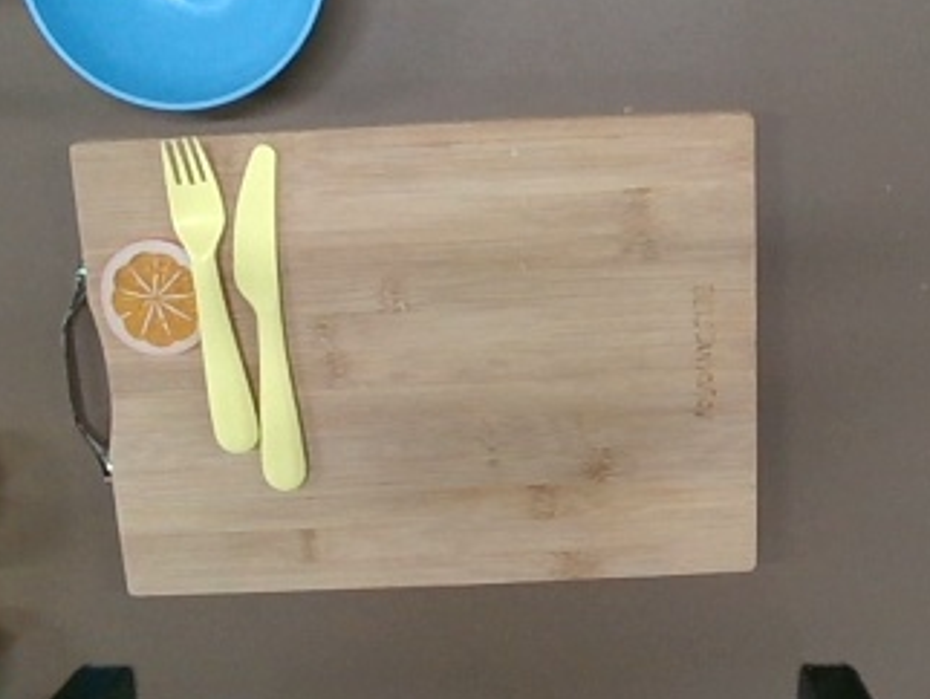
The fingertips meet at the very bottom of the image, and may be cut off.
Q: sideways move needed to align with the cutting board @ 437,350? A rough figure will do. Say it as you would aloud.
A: Left by four centimetres
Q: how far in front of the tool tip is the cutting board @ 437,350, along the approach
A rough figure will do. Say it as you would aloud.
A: Thirty-nine centimetres
